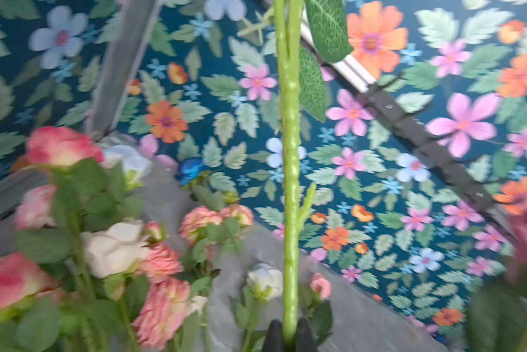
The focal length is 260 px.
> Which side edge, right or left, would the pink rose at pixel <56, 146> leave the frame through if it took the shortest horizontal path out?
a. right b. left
b
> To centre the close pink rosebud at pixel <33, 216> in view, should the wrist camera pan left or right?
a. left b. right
a
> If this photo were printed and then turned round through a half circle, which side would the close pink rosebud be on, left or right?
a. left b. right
b
